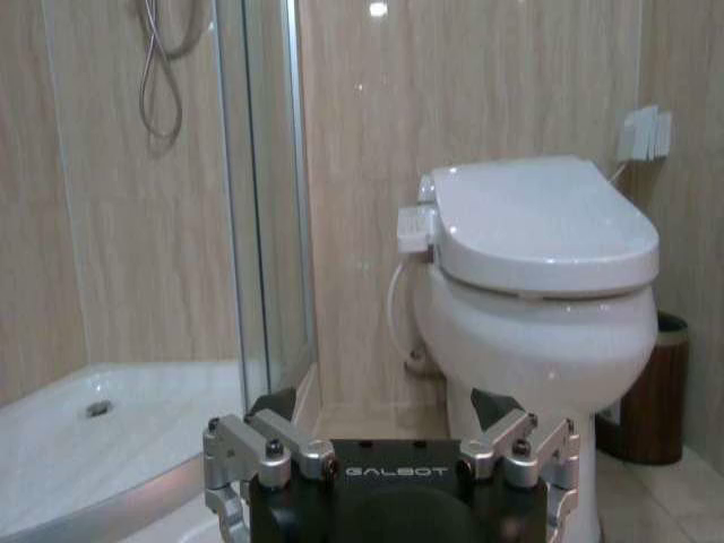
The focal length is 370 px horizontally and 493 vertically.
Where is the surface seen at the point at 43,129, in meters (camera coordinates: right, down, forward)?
(-1.046, -0.346, 1.172)

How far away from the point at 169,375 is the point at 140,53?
806 mm

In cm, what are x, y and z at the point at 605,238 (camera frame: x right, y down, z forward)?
(34.8, -3.9, 53.8)

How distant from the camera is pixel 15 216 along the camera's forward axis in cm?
107.9

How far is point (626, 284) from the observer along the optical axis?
1.615 ft

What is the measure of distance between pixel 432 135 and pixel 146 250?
101.3 cm

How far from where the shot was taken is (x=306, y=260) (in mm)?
1231

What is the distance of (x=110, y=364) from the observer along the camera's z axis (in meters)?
1.309

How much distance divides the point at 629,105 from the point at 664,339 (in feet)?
1.783

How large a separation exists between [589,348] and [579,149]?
795mm

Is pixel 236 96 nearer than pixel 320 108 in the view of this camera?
Yes

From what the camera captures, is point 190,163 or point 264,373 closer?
point 264,373

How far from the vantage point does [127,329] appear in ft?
4.252

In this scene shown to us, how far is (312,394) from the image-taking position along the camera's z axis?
1.178 meters

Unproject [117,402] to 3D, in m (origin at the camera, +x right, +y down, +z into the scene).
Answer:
(-0.796, 0.305, 1.150)

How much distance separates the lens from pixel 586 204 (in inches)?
25.51

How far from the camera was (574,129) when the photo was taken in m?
1.127

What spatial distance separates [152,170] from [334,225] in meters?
0.634

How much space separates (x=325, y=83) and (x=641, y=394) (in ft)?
3.543

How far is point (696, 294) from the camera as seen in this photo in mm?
889

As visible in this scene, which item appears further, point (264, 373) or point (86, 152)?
point (86, 152)
